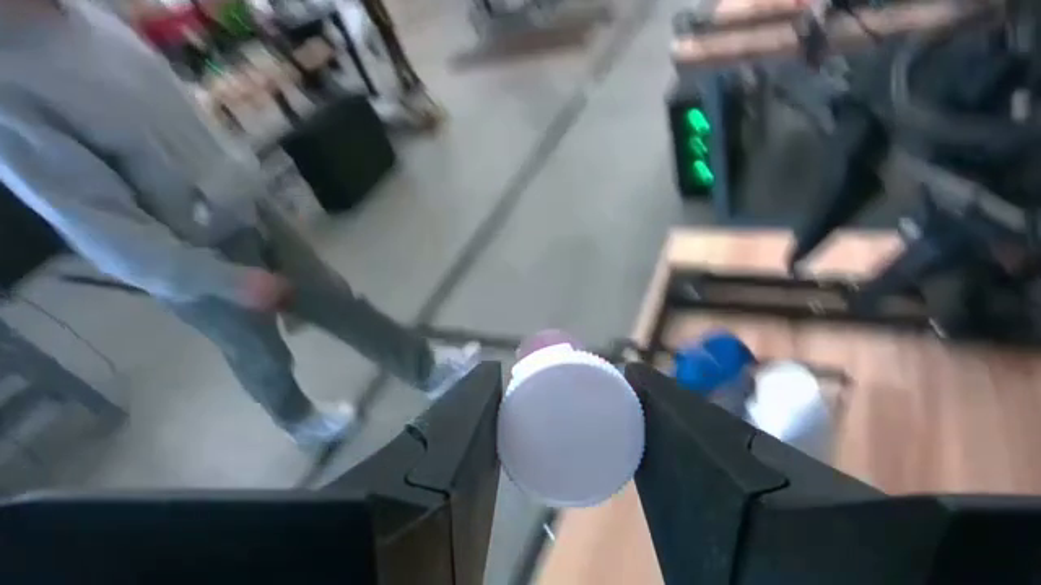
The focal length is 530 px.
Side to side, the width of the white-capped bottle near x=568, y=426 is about 2.5 cm.
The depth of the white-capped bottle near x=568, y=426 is 8.9 cm.
